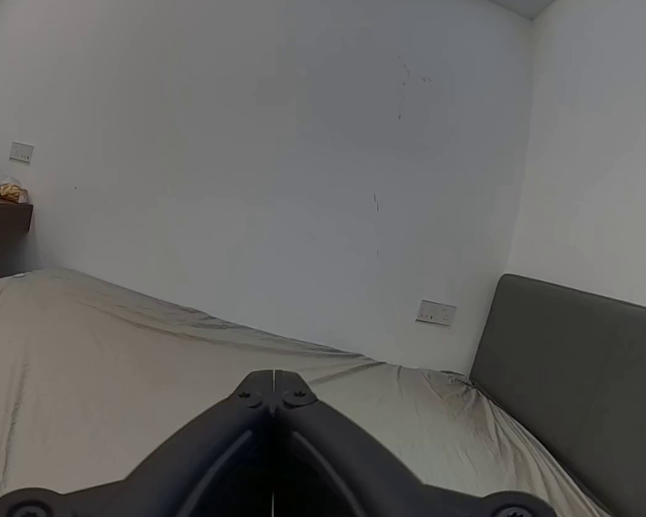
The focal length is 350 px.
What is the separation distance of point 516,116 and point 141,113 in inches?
69.60

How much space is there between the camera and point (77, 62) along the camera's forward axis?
4.234 feet

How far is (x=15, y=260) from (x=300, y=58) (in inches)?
70.00

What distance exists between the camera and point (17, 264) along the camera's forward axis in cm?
138.0

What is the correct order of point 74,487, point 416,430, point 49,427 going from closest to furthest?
point 74,487 → point 49,427 → point 416,430

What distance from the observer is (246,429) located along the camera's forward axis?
0.265 ft

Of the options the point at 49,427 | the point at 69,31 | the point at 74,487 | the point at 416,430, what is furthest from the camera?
the point at 69,31

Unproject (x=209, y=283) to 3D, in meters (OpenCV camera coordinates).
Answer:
(-0.481, 0.114, 1.449)

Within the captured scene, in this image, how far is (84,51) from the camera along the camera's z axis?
1.287 meters

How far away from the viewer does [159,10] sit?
129.7cm

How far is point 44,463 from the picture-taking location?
1.323 ft

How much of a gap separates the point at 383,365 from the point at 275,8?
5.461 ft

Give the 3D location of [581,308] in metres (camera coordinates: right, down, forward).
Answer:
(0.833, 0.177, 0.945)

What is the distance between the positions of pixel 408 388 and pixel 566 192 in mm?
972

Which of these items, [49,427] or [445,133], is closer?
[49,427]

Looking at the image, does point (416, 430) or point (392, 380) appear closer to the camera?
point (416, 430)

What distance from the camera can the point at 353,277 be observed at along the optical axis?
1.483 m

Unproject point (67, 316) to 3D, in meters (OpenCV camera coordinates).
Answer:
(-0.833, 0.214, 0.950)

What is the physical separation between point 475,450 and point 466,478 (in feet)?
0.553

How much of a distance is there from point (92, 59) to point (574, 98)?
2233 mm

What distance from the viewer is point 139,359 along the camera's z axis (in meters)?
0.893

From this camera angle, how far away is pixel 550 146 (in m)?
1.304

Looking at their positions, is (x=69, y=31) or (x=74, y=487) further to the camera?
(x=69, y=31)
